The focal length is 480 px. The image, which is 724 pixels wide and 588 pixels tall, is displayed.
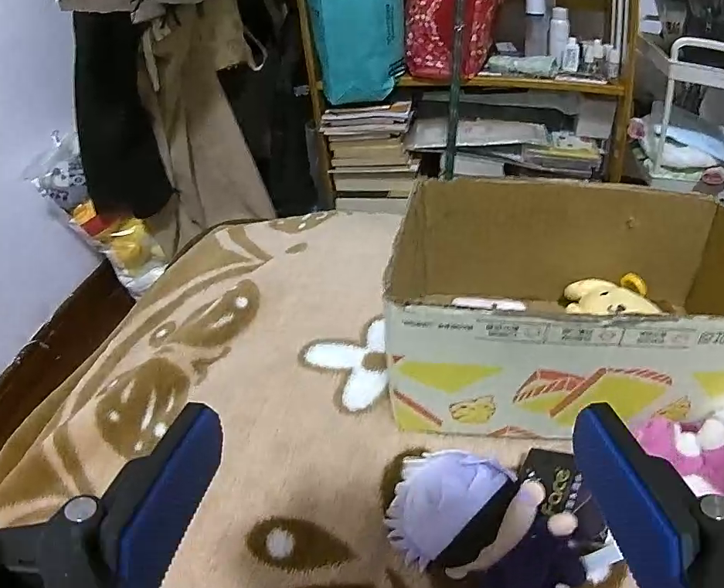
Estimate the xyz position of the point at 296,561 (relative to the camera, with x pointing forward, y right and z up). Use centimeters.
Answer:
(24.2, -4.0, -15.3)

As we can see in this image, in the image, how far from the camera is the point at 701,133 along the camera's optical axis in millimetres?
761

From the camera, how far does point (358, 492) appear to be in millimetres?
272

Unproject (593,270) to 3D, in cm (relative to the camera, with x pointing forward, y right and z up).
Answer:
(34.9, 18.5, 1.8)

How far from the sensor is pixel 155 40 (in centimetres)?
79.0

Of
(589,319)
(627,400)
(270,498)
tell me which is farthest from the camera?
(270,498)

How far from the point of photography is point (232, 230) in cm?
56.8

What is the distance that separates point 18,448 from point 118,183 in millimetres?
682

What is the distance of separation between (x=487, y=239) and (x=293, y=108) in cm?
86.5

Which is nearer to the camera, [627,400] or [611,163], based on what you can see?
[627,400]

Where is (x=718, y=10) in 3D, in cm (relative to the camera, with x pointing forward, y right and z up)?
(53.6, 60.6, 48.8)

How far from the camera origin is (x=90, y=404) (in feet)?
1.136

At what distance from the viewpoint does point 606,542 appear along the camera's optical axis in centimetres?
19.7

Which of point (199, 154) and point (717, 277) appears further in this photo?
point (199, 154)

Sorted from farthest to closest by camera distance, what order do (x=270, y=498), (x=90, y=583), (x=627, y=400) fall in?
(x=270, y=498) > (x=627, y=400) > (x=90, y=583)

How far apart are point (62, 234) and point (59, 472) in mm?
923

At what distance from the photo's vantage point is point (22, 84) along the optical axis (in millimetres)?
799

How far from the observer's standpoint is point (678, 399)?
0.770ft

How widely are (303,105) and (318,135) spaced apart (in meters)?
0.094

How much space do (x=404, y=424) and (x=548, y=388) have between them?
9.7 centimetres

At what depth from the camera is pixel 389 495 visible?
26.7cm

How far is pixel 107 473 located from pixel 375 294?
0.892 ft

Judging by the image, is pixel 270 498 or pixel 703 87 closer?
pixel 270 498
